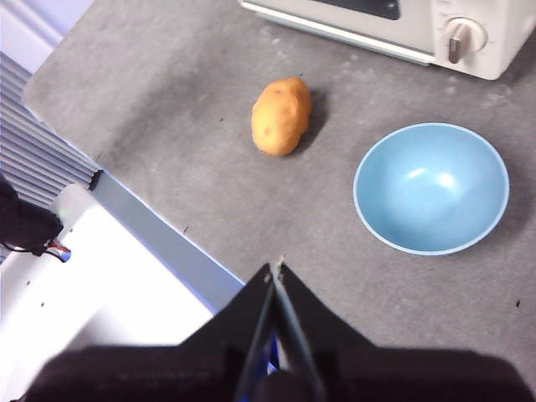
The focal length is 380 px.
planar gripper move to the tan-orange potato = 8 millimetres to the right / 9 millimetres up
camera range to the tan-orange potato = 417 millimetres
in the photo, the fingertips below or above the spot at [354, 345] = above
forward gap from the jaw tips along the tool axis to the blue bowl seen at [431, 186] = 235 millimetres
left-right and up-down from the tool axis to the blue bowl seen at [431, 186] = 154 millimetres to the right / 50 millimetres down
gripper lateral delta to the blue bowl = 154 millimetres to the right
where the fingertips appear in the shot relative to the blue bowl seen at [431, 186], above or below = below
